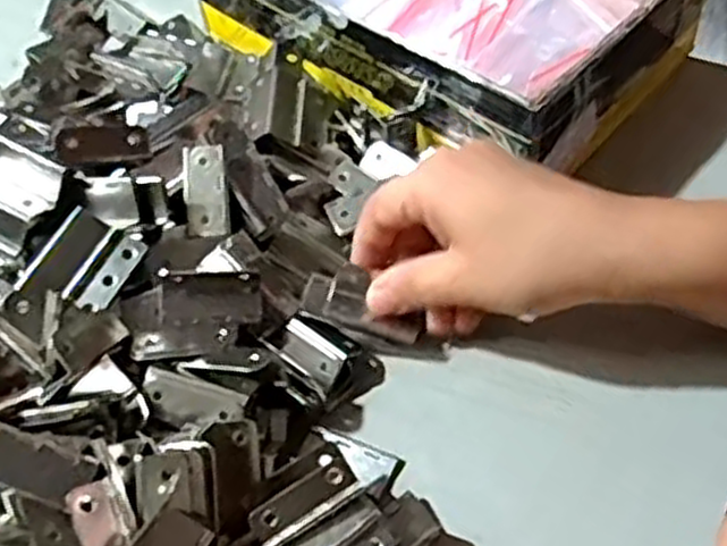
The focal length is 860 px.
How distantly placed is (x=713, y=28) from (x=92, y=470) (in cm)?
75.3

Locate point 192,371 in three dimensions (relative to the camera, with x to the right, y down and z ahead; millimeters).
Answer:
(-66, 39, 358)

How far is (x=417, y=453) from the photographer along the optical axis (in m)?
0.363

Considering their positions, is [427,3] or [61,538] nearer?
[61,538]

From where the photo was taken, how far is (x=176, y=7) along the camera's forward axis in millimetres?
585

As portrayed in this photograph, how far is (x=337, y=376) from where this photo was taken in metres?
0.378

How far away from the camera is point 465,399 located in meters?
0.375

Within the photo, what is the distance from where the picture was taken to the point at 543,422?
364mm

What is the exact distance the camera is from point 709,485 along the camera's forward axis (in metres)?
0.343

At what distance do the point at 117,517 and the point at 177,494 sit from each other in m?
0.020

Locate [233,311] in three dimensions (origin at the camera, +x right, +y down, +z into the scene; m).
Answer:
(-0.054, 0.016, 0.383)

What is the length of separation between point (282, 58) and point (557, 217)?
194 millimetres

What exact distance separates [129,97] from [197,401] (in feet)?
0.647

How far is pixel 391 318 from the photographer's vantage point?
1.264 ft

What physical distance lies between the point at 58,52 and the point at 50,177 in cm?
13.3

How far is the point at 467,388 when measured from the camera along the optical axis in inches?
14.89

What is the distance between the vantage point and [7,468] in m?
0.305

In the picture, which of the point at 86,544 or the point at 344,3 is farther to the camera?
the point at 344,3

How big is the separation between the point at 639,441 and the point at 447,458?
0.270ft

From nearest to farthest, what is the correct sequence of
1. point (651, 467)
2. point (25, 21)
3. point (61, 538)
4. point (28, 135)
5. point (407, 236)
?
1. point (61, 538)
2. point (651, 467)
3. point (407, 236)
4. point (28, 135)
5. point (25, 21)

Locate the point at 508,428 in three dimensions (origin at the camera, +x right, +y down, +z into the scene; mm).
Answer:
(63, 66, 365)

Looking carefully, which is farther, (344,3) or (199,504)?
(344,3)

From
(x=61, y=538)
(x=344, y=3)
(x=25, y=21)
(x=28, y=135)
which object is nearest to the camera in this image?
(x=61, y=538)
